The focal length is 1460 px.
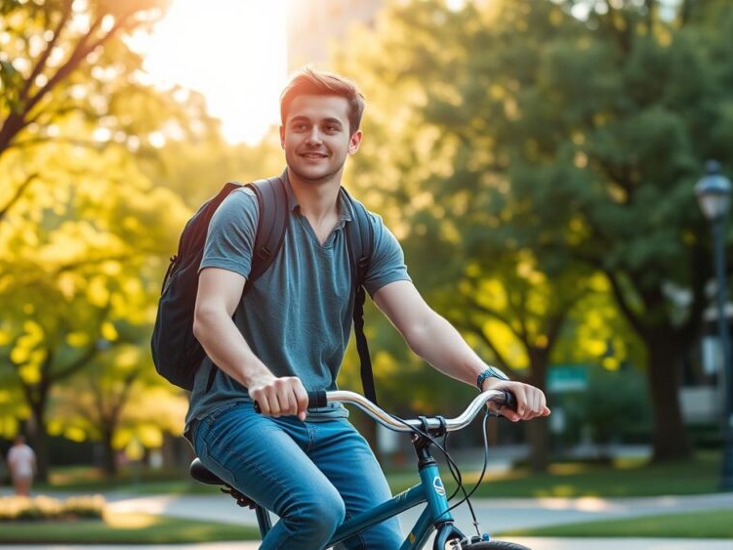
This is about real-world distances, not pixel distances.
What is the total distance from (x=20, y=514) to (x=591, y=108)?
12.4 m

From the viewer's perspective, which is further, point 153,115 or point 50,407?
point 50,407

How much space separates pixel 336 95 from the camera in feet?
13.9

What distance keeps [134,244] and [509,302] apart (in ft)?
36.4

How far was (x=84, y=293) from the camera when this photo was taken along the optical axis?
2613 centimetres

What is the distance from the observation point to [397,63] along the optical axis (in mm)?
32149

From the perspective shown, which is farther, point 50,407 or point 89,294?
point 50,407

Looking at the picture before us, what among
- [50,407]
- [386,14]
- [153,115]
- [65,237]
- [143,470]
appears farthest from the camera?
[143,470]

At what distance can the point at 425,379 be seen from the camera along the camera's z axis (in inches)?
1612

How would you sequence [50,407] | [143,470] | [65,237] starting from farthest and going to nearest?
[143,470] > [50,407] > [65,237]

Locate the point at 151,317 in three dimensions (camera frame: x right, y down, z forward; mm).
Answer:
(-5687, 1138, 38749)

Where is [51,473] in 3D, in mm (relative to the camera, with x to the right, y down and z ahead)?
(-13380, 8413, 62200)

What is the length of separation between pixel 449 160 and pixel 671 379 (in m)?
6.99

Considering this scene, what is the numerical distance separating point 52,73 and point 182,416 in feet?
90.7

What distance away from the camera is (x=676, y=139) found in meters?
25.1

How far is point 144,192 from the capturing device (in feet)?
80.9

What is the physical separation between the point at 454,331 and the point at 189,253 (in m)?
0.82

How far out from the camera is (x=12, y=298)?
81.1 ft

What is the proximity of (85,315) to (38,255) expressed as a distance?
1298 centimetres

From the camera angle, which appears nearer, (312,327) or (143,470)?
(312,327)

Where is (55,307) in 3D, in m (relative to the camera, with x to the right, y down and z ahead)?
(-5.40, 0.56, 25.43)

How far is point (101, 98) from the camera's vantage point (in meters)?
21.3

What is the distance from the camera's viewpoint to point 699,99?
2578cm
